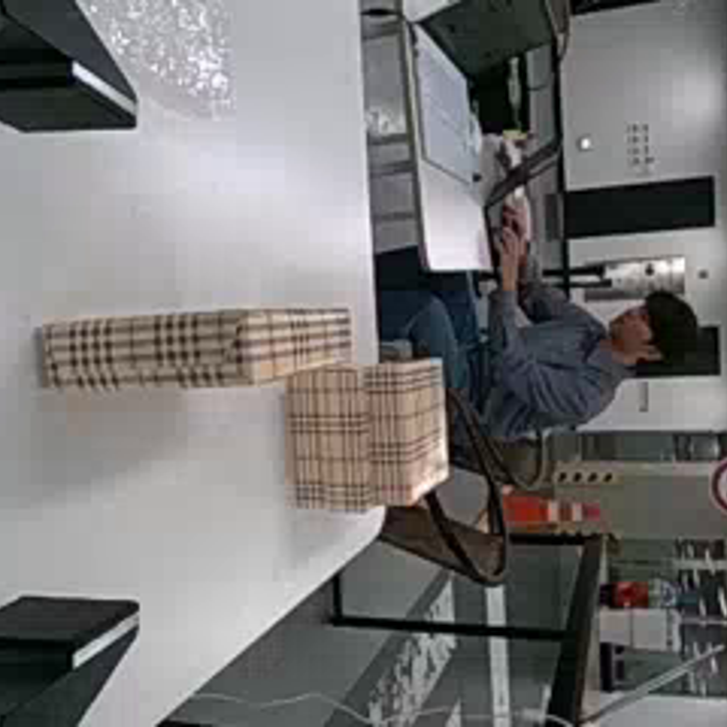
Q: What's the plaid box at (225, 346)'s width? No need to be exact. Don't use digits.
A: Twenty-nine millimetres.
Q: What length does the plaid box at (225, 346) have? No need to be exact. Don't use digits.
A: One hundred thirty-eight millimetres.
